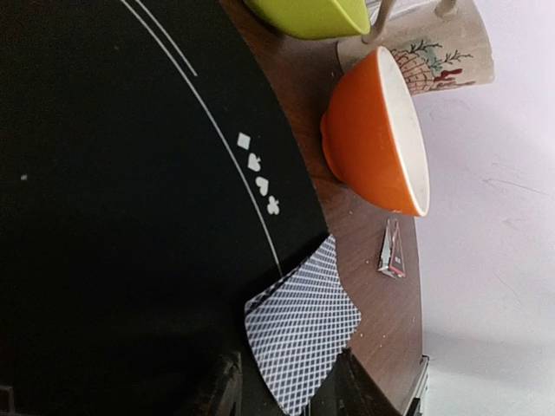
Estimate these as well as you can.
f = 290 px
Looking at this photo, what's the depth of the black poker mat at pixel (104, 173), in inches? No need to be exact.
3 inches

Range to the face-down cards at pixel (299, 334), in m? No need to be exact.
0.13 metres

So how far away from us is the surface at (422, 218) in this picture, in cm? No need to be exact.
46 centimetres

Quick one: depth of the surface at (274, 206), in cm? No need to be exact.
14 centimetres

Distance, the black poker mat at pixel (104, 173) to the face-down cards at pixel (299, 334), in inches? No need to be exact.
4 inches

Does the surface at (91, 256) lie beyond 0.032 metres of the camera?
yes

